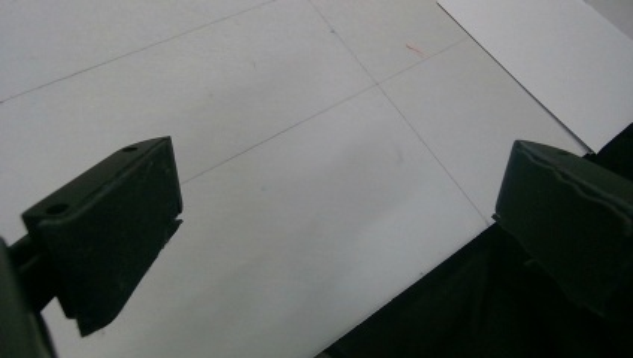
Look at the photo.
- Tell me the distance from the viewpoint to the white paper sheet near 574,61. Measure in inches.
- 8.9 in, roughly.
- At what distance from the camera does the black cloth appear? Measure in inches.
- About 6.3 in.
